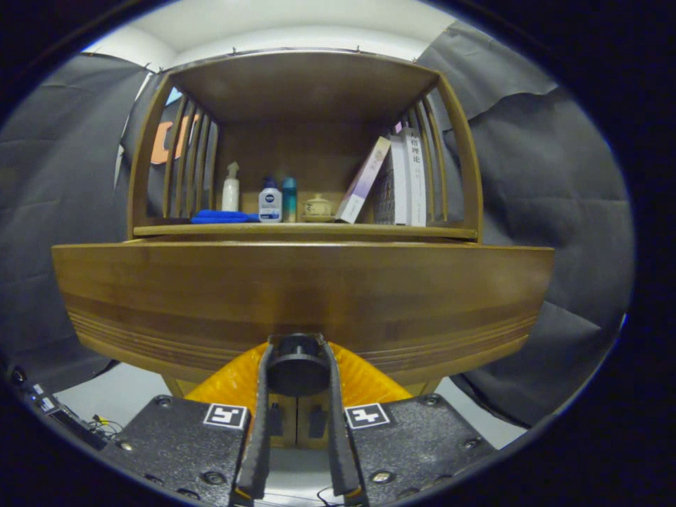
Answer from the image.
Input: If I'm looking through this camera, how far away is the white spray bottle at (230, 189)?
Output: Depth: 0.529 meters.
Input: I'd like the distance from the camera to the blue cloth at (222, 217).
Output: About 0.446 meters from the camera.
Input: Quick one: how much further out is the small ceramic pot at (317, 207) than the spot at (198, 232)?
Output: Close to 0.276 meters.
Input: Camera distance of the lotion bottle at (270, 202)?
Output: 0.556 meters or so.
